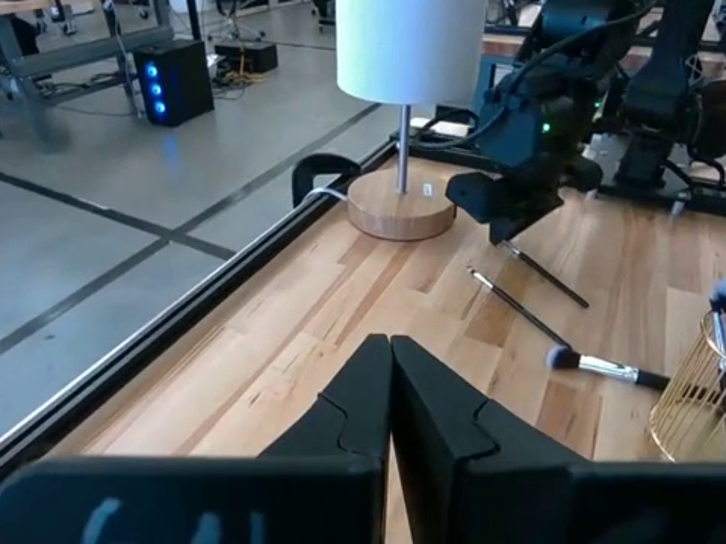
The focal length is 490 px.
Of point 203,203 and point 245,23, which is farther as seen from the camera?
point 245,23

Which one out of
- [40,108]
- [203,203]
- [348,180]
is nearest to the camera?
[348,180]

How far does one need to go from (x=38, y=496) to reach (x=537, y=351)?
45.8 cm

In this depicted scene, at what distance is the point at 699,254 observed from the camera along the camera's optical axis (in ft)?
1.900

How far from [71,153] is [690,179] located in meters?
3.323

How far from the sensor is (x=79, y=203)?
2482 mm

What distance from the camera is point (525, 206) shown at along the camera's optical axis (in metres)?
0.525

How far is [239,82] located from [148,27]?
2.887 ft

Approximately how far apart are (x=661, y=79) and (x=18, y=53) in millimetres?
3394

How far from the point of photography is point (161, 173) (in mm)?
2775

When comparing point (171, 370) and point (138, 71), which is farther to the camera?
point (138, 71)

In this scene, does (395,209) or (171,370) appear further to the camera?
(395,209)

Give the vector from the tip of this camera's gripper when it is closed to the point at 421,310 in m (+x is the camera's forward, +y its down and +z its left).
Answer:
(0.387, 0.019, -0.051)

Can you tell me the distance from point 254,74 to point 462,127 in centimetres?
400.6

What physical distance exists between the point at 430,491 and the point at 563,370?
1.296 ft

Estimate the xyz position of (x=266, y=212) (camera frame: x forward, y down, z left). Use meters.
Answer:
(2.418, -0.295, 0.477)

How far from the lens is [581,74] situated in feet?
1.340

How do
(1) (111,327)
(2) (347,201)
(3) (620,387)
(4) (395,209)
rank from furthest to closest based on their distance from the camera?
(1) (111,327) → (2) (347,201) → (4) (395,209) → (3) (620,387)

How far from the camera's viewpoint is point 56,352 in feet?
5.323

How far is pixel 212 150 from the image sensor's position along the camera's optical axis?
3048 mm

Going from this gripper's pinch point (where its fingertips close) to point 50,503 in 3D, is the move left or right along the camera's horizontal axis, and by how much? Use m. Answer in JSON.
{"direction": "left", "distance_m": 0.030}

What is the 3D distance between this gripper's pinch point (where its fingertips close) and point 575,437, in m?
0.324

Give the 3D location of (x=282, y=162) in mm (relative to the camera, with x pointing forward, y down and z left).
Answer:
(2899, -649, 481)

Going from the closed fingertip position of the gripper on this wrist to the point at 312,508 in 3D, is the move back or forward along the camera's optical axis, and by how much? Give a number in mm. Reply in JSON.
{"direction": "back", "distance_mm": 74}

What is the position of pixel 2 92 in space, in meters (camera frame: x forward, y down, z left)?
(3.204, -1.203, 2.422)

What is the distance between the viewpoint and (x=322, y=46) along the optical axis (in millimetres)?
5221

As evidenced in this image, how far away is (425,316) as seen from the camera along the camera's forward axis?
0.490 m
